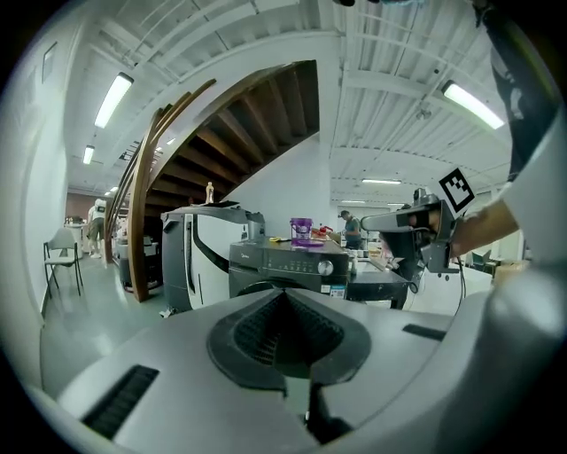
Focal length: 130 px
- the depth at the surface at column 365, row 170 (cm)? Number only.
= 329.2
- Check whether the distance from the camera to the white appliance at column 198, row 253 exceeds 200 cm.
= Nope.
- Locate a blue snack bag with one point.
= No blue snack bag in this image.
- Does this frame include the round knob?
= Yep.
